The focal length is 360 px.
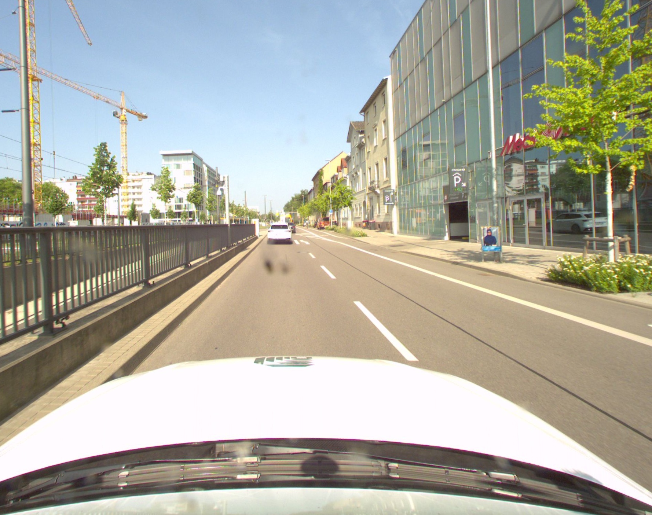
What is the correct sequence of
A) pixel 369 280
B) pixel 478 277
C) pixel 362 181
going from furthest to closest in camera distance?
1. pixel 362 181
2. pixel 478 277
3. pixel 369 280

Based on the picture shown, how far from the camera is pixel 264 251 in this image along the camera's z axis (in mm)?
19399

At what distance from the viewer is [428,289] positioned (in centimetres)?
875

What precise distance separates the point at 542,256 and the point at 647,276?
19.3 ft

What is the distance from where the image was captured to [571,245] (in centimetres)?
1536

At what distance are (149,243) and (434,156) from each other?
80.0 ft

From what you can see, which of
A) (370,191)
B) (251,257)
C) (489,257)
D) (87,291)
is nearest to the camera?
(87,291)

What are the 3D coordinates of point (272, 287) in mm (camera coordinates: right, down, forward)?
(-1344, 706, 8653)

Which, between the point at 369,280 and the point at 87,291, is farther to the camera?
the point at 369,280

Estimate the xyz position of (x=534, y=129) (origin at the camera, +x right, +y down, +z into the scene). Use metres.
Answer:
(5.12, -3.19, 9.40)

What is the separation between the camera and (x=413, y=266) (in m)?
13.2

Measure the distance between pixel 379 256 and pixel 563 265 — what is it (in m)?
8.15

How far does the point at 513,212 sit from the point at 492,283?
1040 centimetres

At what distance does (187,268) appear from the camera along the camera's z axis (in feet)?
25.7

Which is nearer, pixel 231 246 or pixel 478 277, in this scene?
pixel 478 277

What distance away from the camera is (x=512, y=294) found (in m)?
8.37

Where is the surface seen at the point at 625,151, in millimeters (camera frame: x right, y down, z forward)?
(6382, -2311, 8463)

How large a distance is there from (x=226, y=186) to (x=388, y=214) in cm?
2558

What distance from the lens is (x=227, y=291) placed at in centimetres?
795

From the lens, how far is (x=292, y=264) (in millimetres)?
13498

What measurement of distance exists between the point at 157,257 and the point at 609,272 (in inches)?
365

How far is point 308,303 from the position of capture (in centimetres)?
701

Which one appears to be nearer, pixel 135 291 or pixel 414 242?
pixel 135 291
